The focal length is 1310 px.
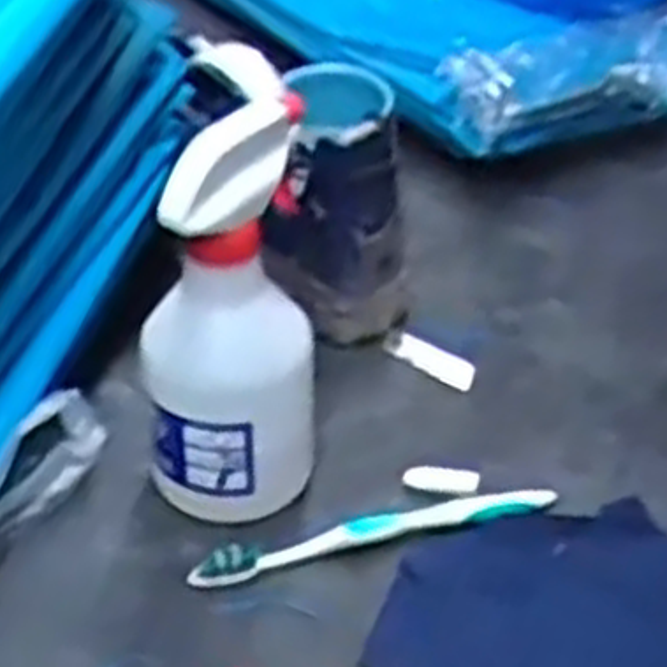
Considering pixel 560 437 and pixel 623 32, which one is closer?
pixel 560 437

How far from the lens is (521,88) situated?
0.853 meters

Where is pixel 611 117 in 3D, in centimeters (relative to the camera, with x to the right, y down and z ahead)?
(19.2, -14.9, 90.8)

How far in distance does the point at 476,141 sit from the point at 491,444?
254mm

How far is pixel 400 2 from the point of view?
3.132ft

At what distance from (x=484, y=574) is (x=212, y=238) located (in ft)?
0.635

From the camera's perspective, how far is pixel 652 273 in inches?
32.09

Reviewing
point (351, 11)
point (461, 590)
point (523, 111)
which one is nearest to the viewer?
point (461, 590)

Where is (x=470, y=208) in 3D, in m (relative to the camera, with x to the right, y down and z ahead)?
(0.089, -0.081, 0.855)

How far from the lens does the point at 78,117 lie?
27.31 inches

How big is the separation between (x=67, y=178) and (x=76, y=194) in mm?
13

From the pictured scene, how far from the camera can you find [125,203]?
730mm

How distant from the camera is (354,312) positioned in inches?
29.15

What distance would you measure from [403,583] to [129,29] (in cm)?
33.0

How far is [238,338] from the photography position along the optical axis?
58.4 centimetres

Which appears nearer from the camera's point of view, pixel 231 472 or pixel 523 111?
pixel 231 472

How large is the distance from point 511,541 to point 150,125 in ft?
1.000

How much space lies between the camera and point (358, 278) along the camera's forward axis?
28.76 inches

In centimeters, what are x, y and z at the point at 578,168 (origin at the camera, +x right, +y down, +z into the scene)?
(16.7, -11.2, 89.6)

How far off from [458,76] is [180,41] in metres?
0.183

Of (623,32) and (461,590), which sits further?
(623,32)

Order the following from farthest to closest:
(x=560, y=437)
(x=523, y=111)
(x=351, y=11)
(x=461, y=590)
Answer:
1. (x=351, y=11)
2. (x=523, y=111)
3. (x=560, y=437)
4. (x=461, y=590)

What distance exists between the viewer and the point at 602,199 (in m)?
0.876
